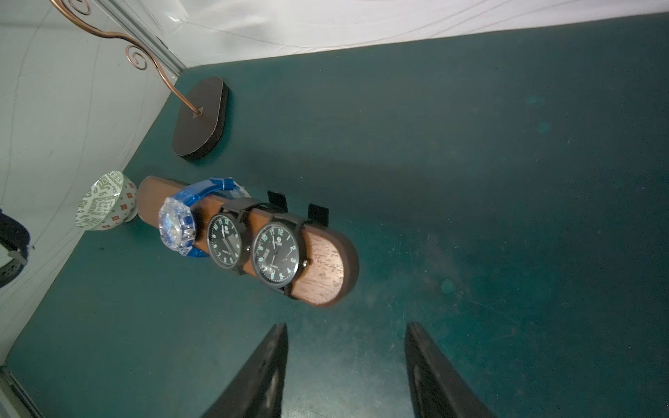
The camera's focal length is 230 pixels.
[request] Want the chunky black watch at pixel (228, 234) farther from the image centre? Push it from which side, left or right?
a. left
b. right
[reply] b
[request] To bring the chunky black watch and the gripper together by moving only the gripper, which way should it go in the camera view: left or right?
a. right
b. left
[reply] b
